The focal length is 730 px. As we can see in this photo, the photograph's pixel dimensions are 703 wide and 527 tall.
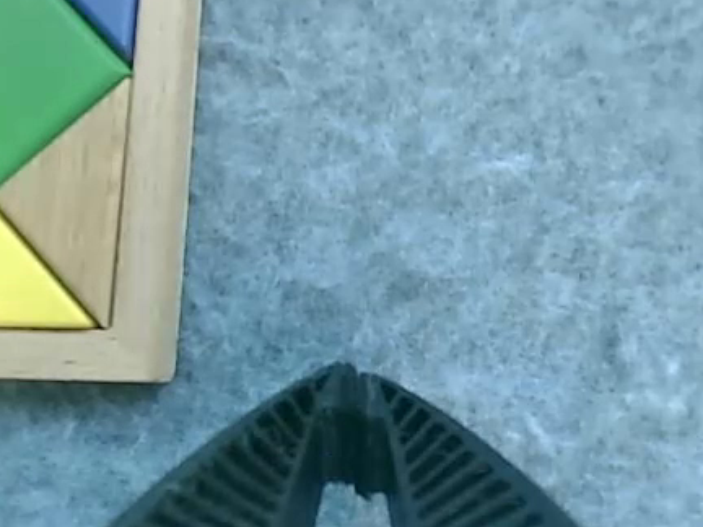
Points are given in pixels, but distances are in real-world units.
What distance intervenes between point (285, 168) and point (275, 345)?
0.035m

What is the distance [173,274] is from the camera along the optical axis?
0.469 ft

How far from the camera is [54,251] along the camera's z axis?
0.141 meters

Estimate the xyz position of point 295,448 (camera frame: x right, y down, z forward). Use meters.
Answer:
(-0.008, 0.026, 0.107)

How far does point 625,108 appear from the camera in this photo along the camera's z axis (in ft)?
0.461

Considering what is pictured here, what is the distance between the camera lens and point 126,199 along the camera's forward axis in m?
0.141

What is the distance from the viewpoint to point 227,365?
0.142m

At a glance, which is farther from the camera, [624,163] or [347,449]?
[624,163]

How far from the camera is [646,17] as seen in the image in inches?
5.62

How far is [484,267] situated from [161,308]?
0.061 metres

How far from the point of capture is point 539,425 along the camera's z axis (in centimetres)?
13.4

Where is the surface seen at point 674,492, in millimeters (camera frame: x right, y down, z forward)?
(58, 41, 130)

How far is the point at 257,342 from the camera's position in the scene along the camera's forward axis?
0.142m

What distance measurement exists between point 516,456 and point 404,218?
49 mm

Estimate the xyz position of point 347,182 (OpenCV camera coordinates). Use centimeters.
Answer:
(-0.1, -1.6, 14.5)

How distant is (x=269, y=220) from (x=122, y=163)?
0.029 metres

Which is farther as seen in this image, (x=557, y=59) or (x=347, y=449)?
(x=557, y=59)

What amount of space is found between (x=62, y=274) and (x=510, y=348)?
0.276 feet

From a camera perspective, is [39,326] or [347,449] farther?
[39,326]

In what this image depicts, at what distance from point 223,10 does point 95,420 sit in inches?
3.36

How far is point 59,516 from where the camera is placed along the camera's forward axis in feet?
0.464
